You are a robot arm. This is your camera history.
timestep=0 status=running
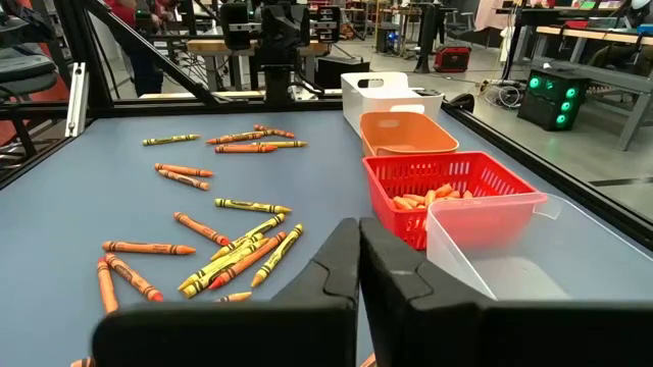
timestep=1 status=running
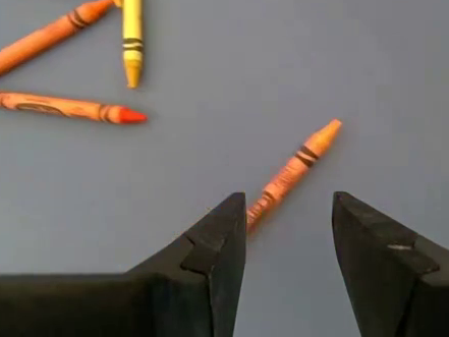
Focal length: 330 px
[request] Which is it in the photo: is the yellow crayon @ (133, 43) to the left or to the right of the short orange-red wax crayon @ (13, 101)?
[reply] right
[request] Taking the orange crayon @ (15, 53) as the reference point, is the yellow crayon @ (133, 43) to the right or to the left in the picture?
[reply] right
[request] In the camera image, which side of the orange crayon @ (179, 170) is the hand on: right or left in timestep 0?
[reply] right
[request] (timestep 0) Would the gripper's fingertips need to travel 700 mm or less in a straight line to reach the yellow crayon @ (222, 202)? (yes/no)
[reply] yes
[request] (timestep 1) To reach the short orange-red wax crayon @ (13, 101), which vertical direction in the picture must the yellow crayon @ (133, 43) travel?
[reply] down
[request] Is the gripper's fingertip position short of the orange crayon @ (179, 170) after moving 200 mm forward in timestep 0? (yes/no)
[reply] yes
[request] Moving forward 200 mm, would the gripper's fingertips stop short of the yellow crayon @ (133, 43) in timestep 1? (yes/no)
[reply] no
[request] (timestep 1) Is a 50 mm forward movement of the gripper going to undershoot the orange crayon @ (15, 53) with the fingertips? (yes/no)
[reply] yes
